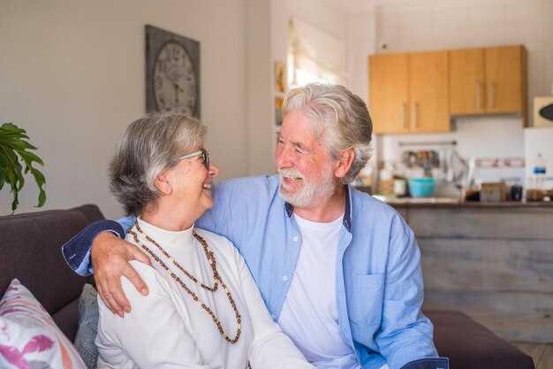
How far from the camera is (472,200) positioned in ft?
17.1

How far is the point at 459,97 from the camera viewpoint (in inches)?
271

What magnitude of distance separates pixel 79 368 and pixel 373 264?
104cm

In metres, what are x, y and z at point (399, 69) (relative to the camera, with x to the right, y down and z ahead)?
(1.37, -1.28, 7.15)

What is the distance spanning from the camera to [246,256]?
2129mm

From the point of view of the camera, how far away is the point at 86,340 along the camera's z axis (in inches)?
69.7

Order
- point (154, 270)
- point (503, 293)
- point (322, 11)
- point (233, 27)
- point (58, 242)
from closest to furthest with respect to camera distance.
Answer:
point (154, 270), point (58, 242), point (503, 293), point (233, 27), point (322, 11)

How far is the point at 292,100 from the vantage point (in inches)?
86.8

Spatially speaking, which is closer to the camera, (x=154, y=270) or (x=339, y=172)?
(x=154, y=270)

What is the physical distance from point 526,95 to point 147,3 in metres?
4.57

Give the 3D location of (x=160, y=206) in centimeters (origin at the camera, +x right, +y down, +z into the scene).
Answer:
(-33, 6, 181)

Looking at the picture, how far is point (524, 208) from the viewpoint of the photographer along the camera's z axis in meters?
4.64

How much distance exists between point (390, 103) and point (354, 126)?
515cm

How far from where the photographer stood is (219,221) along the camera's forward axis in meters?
2.15

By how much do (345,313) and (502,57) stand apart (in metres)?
5.48

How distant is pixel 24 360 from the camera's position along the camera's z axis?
4.17 ft

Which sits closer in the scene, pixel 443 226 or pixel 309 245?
pixel 309 245

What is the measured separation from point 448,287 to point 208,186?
3.31 metres

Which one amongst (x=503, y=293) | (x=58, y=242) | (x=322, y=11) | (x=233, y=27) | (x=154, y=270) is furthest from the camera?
(x=322, y=11)

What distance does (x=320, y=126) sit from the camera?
2145 mm

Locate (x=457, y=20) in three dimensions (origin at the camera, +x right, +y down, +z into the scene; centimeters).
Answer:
(207, -187, 738)

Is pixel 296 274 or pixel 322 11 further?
pixel 322 11

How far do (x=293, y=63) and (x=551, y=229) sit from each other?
111 inches
